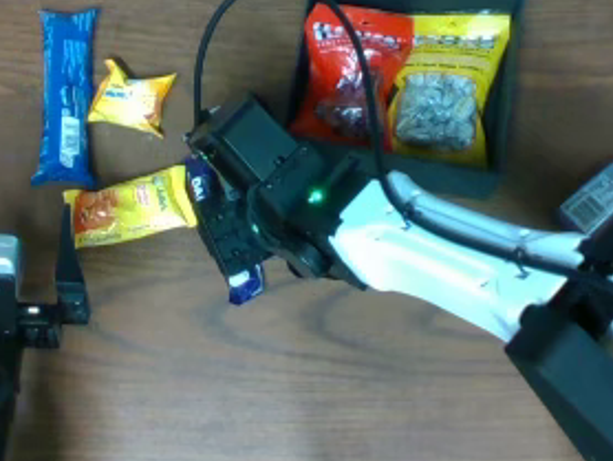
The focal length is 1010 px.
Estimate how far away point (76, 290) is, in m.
0.704
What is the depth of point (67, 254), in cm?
72.0
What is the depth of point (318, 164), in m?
0.702
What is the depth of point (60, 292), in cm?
70.8
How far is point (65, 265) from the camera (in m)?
0.713
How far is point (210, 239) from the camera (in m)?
0.797
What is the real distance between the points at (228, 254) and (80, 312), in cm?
13.1
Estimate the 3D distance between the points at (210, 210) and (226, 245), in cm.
3.1
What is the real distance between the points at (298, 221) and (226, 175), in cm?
8.7
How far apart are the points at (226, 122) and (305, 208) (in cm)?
8.3
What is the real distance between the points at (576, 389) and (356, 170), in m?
0.239
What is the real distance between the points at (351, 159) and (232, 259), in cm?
18.0
